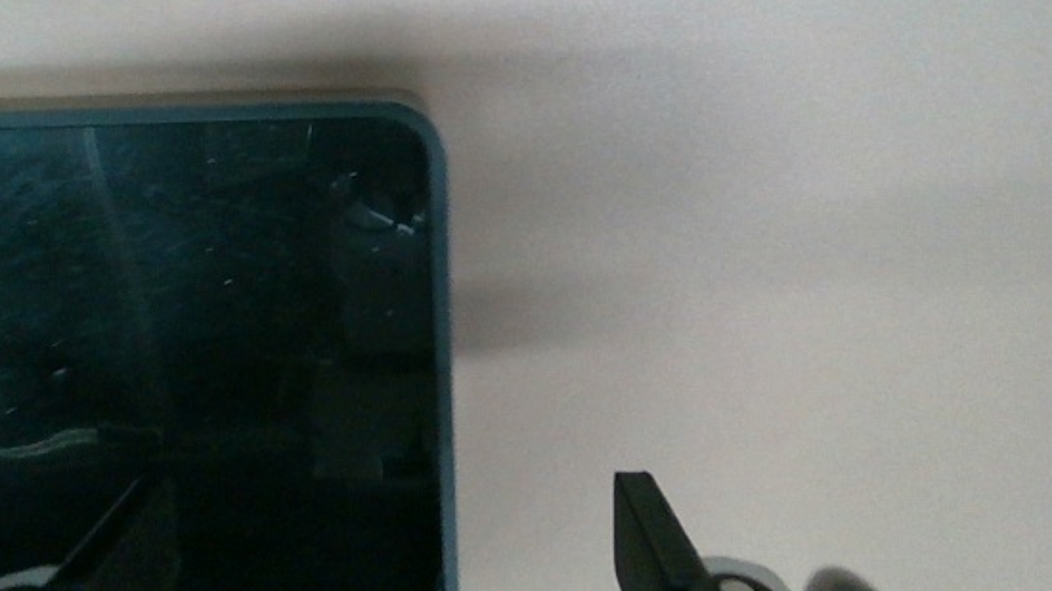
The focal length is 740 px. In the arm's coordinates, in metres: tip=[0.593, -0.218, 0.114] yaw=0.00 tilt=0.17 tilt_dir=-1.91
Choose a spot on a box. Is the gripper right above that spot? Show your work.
Box: pixel (435, 328)
Where the gripper would land: (428, 295)
Error right in the image ≈ 0.002 m
Error up in the image ≈ -0.013 m
Image right, in the arm's axes = (cos(yaw), sin(yaw)) = (cos(0.00), sin(0.00)) = (1.000, 0.000)
Image up, in the arm's axes = (-sin(yaw), cos(yaw)) = (0.000, 1.000)
Move = error right * image right + error up * image up = 0.002 * (1.000, 0.000) + (-0.013) * (0.000, 1.000) = (0.002, -0.013) m
Target = tip + move = (0.593, -0.218) + (0.002, -0.013) = (0.595, -0.231) m
Distance to move = sqrt(0.002^2 + (-0.013)^2) = 0.013 m
Lined up (within 0.02 m)? 0.013 < 0.02, so yes
